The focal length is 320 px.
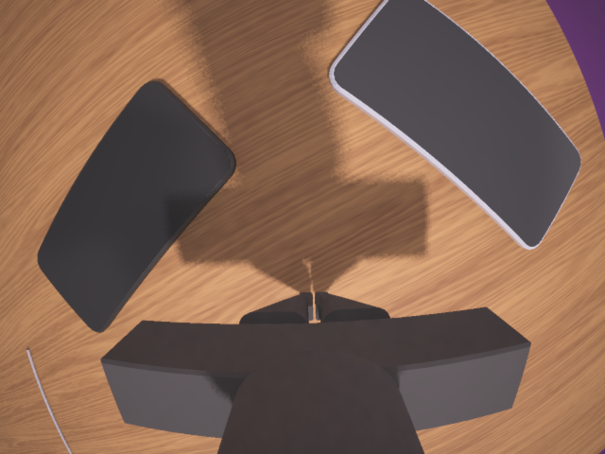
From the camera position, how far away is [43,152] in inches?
6.24

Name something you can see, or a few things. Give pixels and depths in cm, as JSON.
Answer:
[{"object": "phone", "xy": [131, 202], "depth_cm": 15.5}]

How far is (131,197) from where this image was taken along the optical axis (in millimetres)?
154

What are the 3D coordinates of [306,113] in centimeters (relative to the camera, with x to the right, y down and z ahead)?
(0.2, -5.7, 15.3)

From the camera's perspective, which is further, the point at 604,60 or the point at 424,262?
the point at 604,60

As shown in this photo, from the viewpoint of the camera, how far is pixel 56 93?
15.1 cm

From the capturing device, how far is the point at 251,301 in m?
0.171

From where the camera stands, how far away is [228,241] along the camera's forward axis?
165 mm

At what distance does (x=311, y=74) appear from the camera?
0.149m

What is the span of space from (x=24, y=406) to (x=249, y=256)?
322 millimetres

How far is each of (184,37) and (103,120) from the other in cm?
6.8

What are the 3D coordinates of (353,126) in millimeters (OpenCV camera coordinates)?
(25, -51, 153)

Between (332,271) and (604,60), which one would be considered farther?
(604,60)

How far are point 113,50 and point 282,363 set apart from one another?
193 millimetres

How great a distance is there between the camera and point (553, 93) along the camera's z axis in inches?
5.66

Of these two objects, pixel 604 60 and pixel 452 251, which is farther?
pixel 604 60

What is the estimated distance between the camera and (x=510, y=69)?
0.470ft

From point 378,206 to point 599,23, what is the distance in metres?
1.484
